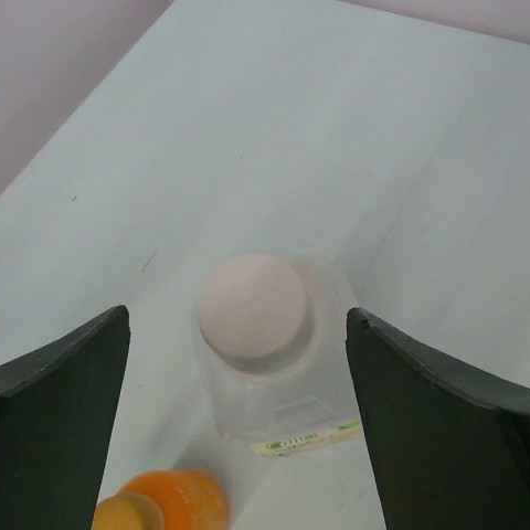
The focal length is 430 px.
To bring the white cap at (251, 308) into the middle of the view after focusing on the small orange bottle at (160, 499), should I tell the operator to pan left or right?
Right

If I slice the image with a vertical cut through the gripper, which piece, right or left, would contain the small orange bottle at (160, 499)?
Left

In a depth map where nearer surfaces are rendered brighter, which of the white cap at (251, 308) or the small orange bottle at (160, 499) would appear darker?
The small orange bottle

